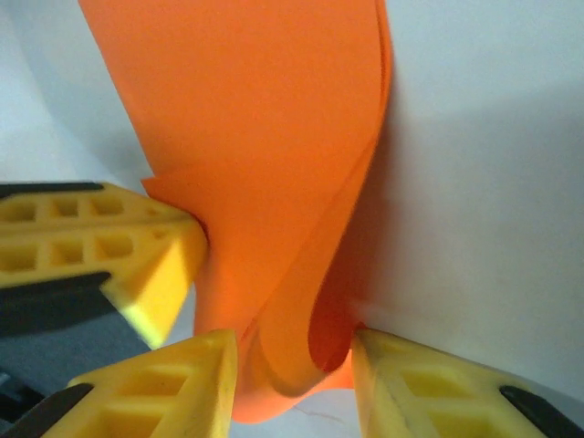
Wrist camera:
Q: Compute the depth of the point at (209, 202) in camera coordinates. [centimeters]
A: 11.5
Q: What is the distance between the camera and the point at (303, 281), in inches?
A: 3.7
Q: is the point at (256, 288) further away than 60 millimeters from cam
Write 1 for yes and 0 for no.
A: 1
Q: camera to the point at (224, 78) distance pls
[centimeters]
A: 8.9
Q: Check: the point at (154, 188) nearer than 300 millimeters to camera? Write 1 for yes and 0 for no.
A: 1
